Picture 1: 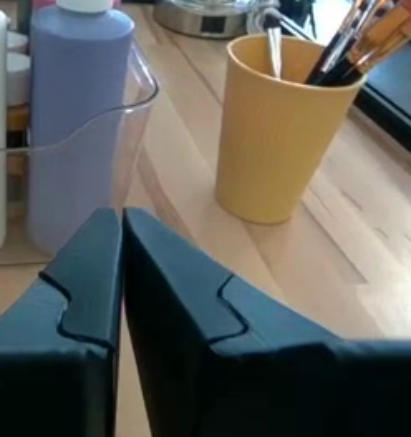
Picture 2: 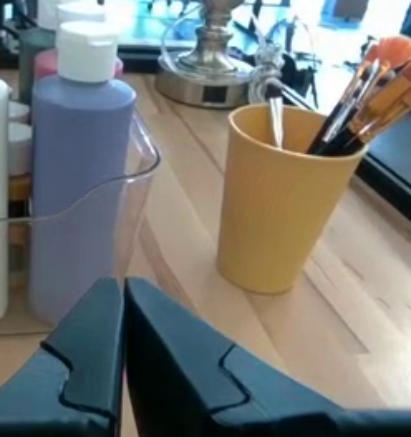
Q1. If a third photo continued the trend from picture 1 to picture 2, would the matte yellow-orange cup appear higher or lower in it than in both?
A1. lower

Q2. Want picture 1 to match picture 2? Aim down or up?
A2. up

